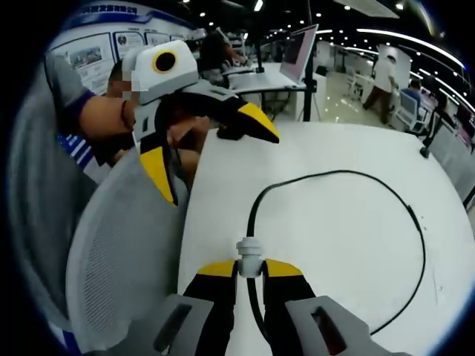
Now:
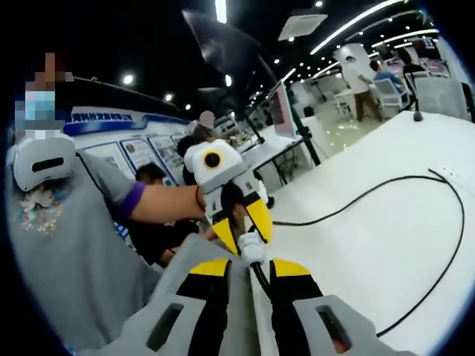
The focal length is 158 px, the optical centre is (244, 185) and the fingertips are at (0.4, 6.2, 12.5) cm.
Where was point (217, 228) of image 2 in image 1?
[145, 158]
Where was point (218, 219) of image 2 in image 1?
[149, 147]
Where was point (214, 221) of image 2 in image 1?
[142, 147]
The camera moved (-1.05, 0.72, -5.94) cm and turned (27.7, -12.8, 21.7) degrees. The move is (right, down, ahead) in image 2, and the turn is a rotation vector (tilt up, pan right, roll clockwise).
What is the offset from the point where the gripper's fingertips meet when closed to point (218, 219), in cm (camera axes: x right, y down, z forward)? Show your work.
Same point in image 1: (149, 147)
Lens distortion: too large to triangulate
Depth ≈ 20.3 cm
Right of the camera ≈ -3.4 cm
Down from the camera ≈ 4.6 cm
Offset = (right, down, depth) - fingertips = (-3.4, 4.6, 20.3) - (0.4, 6.2, 12.5) = (-3.8, -1.6, 7.8) cm
If I closed now, would that point be between the fingertips? no
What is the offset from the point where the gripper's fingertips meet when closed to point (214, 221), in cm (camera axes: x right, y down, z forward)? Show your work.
Same point in image 1: (142, 147)
Lens distortion: too large to triangulate
Depth ≈ 20.4 cm
Right of the camera ≈ -4.1 cm
Down from the camera ≈ 4.8 cm
Offset = (right, down, depth) - fingertips = (-4.1, 4.8, 20.4) - (0.4, 6.2, 12.5) = (-4.5, -1.4, 7.9) cm
If I closed now, would that point be between the fingertips? no
